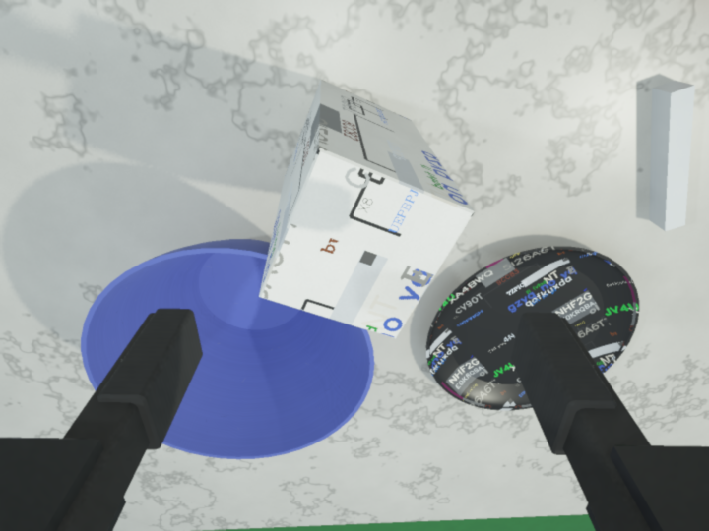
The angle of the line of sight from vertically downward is 32 degrees.
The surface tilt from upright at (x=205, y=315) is 30 degrees.
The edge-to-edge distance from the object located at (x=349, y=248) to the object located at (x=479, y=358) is 8.4 cm.
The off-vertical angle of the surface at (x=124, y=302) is 24 degrees.
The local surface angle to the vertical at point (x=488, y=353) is 90 degrees.
